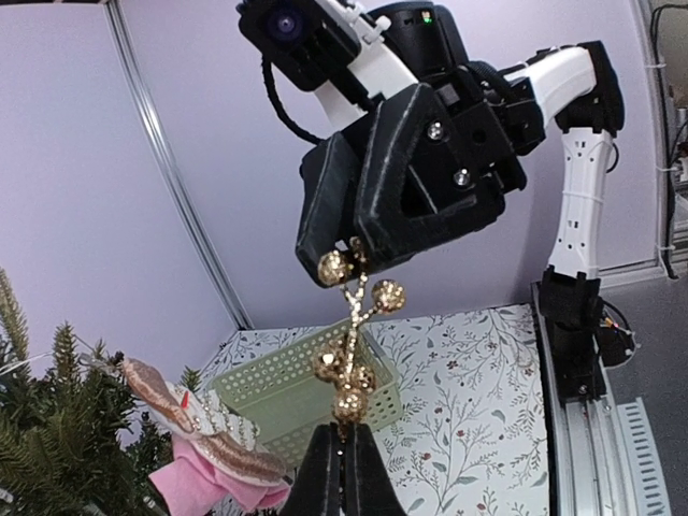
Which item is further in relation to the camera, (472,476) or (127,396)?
(472,476)

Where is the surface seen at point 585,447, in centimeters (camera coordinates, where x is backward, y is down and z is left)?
(-33.2, 23.5, -29.6)

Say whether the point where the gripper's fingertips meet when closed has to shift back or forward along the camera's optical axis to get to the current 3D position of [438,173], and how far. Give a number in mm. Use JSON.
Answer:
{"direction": "forward", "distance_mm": 46}

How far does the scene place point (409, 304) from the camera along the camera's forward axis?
2.616 ft

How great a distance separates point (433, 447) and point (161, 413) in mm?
391

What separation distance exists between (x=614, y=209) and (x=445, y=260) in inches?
14.16

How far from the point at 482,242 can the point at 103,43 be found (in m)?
0.968

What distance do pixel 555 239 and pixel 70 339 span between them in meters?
0.730

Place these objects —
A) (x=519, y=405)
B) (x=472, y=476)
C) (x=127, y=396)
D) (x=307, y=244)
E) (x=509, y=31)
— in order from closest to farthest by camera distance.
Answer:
(x=307, y=244) → (x=127, y=396) → (x=472, y=476) → (x=519, y=405) → (x=509, y=31)

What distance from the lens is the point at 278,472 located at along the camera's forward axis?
189 millimetres

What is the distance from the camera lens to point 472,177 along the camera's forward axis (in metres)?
0.144

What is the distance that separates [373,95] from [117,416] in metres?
0.259

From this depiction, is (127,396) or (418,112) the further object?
(127,396)

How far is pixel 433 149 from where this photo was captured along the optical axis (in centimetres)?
13.8

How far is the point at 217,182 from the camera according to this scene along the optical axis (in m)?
0.808

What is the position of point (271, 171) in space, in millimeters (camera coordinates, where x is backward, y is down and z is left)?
(-751, -172, 146)

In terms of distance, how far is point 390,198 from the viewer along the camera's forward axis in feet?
0.351

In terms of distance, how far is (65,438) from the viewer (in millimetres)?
136

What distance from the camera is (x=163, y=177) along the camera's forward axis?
814 millimetres

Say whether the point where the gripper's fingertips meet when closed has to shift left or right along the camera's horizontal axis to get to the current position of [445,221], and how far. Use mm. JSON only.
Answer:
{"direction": "right", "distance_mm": 39}

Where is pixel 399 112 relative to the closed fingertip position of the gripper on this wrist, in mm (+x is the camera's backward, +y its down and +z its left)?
(-32, -103, -21)

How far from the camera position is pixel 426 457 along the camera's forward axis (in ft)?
1.383

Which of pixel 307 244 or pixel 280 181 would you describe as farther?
pixel 280 181

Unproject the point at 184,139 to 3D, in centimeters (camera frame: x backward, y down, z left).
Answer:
(-78.2, -26.8, 36.8)

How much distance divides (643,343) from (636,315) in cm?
7.0

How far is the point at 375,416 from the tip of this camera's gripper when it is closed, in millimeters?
427

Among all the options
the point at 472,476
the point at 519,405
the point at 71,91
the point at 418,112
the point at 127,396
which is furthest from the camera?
the point at 71,91
